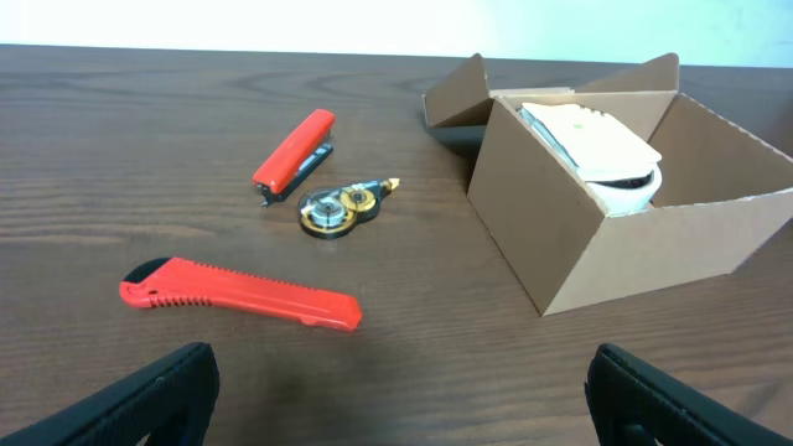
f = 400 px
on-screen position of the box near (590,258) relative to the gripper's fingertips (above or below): above
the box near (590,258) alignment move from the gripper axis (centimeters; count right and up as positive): [11.6, -5.3]
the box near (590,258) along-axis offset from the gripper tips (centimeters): 13.8
